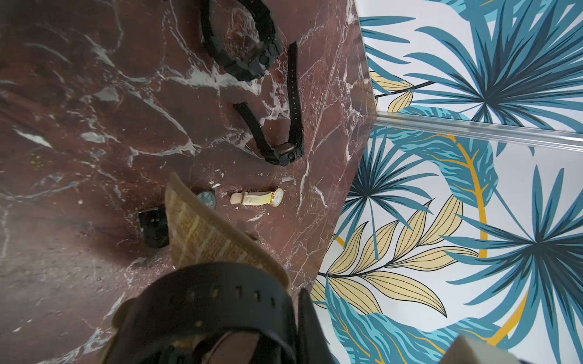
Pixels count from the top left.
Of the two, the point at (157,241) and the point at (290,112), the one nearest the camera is the point at (157,241).
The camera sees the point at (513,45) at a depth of 39.2 cm.
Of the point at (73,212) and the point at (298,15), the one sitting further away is the point at (298,15).
